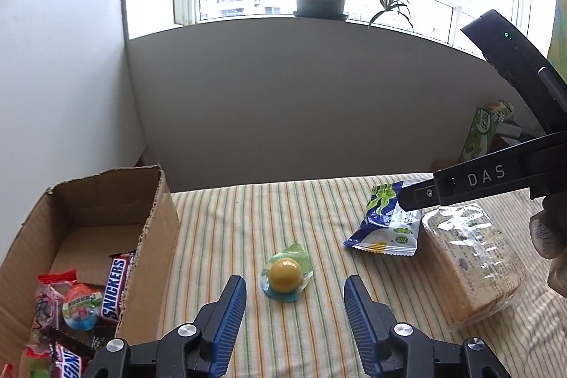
[INFO] the yellow candy width (real): 0.025 m
[INFO] the cardboard box near [88, 220] observed depth: 0.215 m
[INFO] the yellow candy camera depth: 0.183 m
[INFO] est. distance the yellow candy near [284, 276] to the cardboard box near [88, 220]: 0.230 m
